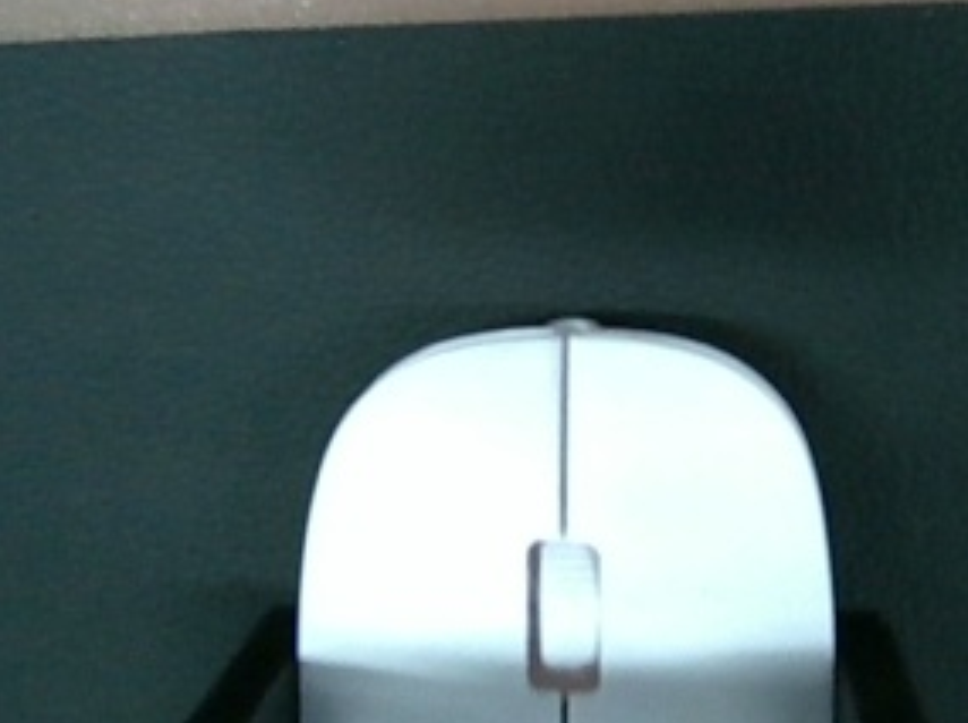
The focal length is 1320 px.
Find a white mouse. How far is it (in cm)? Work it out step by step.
Pixel: (565, 582)
Edges: (303, 672), (830, 672)
Span in the image = 830 - 303 = 527 px
Real span: about 5.5 cm
Depth = focal length * real span / span in the image = 1320 * 5.5 / 527 = 13.8 cm
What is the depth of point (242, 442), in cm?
15.8
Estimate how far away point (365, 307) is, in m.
0.156
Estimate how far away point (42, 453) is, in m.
0.159
